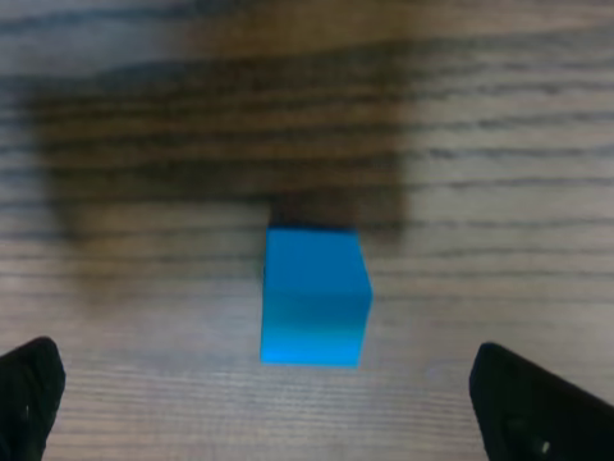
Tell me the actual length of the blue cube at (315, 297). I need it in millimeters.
37 mm
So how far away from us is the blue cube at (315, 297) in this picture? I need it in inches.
3.9 in
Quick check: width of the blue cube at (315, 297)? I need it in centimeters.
2.6 cm
